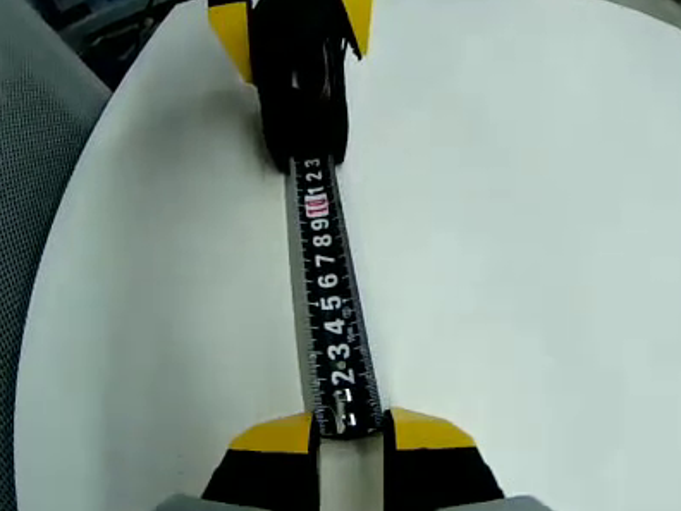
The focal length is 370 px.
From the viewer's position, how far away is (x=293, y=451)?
8.2cm

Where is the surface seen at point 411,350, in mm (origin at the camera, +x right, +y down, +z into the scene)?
(29, 39, 143)

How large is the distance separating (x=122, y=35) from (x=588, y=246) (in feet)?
5.71

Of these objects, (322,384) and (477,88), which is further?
(477,88)

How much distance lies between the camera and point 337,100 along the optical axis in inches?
6.81

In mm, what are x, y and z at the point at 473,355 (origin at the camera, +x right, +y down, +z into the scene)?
(55, 42, 140)

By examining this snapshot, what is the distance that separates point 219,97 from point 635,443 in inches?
13.30

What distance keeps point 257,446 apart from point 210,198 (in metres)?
0.14

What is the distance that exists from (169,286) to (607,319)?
8.50 inches

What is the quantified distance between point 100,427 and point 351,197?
0.560 feet

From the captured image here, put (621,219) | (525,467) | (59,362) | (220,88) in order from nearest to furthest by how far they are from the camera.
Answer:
(525,467) < (59,362) < (621,219) < (220,88)

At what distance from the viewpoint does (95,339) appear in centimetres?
14.9

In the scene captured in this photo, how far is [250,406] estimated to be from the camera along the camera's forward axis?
134 mm

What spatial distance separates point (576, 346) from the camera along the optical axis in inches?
5.36

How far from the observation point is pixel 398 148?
20.5 cm

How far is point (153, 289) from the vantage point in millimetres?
163

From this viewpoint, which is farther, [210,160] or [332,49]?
[210,160]

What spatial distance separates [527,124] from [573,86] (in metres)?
0.10

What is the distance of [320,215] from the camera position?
0.554 feet

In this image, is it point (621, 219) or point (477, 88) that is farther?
point (477, 88)

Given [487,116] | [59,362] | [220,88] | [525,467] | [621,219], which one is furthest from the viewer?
[220,88]

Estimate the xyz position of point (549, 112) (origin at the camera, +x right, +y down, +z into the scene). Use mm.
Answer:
(156, -106, 225)

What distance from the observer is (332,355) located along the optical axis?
13.2 cm
